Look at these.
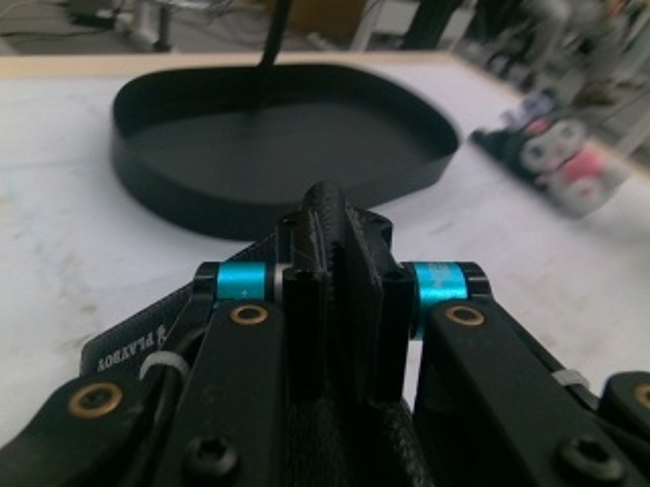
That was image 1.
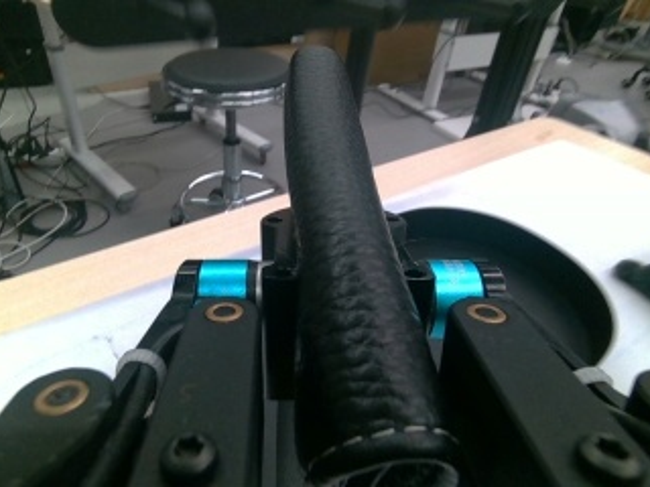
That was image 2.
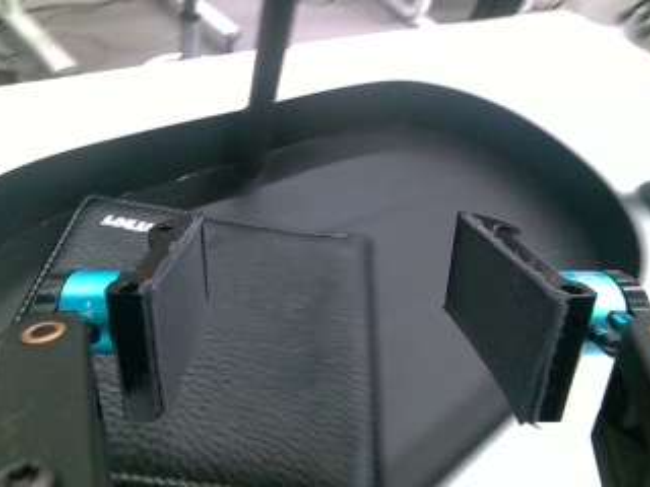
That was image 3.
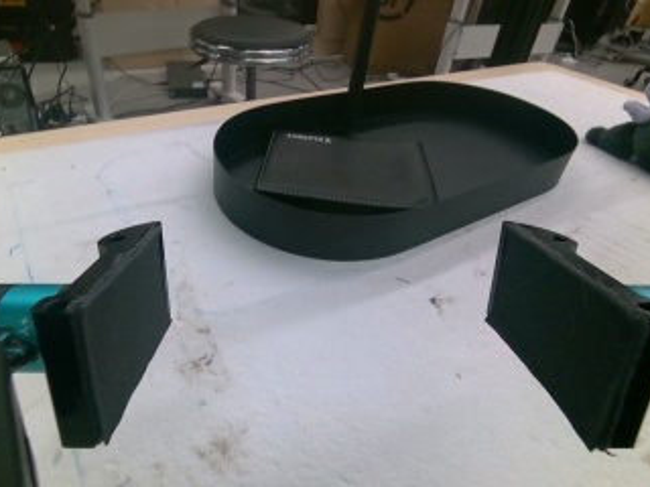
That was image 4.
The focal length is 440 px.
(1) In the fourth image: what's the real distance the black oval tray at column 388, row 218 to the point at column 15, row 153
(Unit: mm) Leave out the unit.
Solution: 264
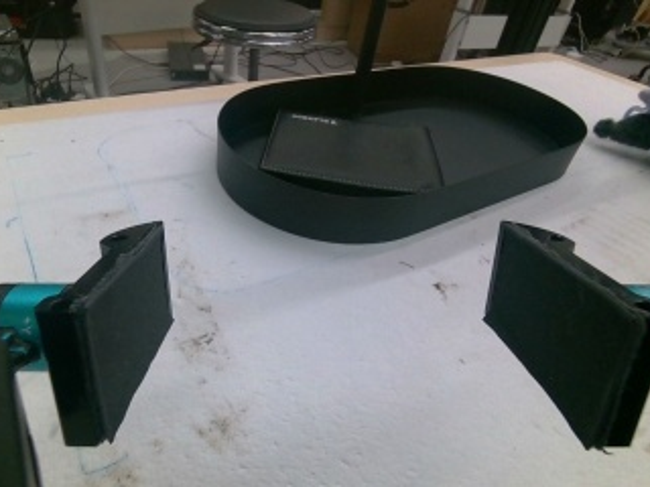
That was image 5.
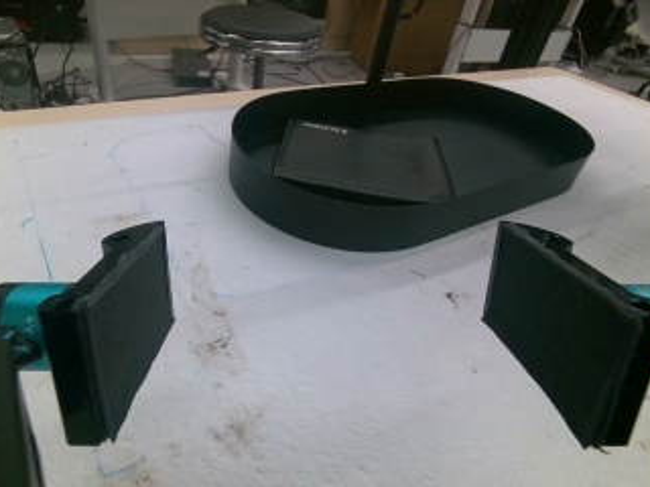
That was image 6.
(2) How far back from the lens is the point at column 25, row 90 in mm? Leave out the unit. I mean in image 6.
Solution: 1275
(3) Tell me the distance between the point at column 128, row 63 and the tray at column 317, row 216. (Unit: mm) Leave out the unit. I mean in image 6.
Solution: 2300
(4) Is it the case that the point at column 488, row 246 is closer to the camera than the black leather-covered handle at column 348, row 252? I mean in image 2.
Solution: No.
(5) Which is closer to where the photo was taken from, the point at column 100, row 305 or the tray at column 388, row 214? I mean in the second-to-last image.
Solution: point at column 100, row 305
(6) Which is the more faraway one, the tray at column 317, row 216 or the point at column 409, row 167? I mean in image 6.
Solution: point at column 409, row 167
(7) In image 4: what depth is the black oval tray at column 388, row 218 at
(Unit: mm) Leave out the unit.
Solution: 235
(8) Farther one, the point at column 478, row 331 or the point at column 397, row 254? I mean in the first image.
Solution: point at column 397, row 254
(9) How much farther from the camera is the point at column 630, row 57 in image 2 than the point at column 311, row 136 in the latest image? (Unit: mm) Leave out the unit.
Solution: 2957
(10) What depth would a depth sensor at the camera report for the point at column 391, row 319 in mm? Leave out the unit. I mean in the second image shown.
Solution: 77
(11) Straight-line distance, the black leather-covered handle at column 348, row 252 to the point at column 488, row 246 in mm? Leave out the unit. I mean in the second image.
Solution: 283
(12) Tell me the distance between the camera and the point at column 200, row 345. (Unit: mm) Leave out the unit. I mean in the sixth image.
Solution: 178
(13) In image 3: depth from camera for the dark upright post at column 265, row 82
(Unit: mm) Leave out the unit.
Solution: 171
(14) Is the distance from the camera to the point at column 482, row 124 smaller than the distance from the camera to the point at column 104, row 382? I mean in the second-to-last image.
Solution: No.
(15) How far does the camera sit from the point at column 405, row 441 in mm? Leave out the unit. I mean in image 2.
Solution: 62
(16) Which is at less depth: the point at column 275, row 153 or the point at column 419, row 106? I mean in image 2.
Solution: point at column 275, row 153
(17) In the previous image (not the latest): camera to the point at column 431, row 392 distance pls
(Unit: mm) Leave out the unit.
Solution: 180
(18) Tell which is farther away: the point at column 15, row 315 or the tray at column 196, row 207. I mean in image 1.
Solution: tray at column 196, row 207
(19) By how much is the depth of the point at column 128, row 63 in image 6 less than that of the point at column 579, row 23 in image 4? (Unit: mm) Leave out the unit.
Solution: 1075
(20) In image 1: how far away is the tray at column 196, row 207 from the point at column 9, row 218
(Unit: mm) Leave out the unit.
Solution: 93
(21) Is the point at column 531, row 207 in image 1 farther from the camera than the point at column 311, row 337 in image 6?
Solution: Yes.
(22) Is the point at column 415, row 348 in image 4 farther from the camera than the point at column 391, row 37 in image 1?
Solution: No.
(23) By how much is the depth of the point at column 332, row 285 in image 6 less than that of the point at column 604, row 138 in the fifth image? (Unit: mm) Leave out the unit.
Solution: 195
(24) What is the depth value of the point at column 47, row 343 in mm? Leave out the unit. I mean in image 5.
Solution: 64
